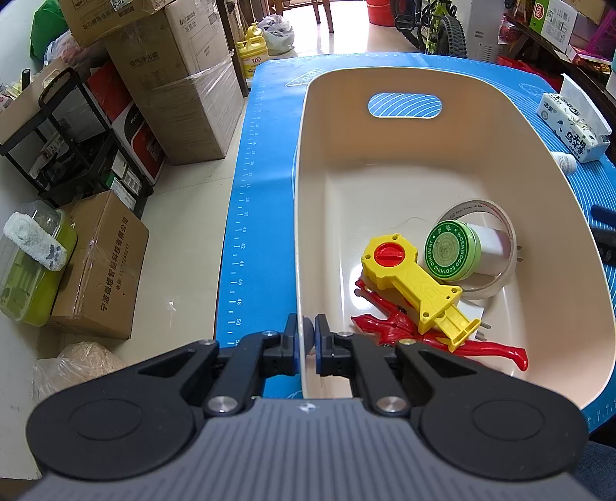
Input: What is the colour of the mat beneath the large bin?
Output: The mat beneath the large bin is blue.
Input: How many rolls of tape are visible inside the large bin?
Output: There is one roll of tape visible inside the large bin.
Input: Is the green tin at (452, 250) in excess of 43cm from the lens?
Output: No.
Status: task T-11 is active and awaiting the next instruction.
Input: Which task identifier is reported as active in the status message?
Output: The task reported as active is T-11.
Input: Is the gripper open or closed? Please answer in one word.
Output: Closed
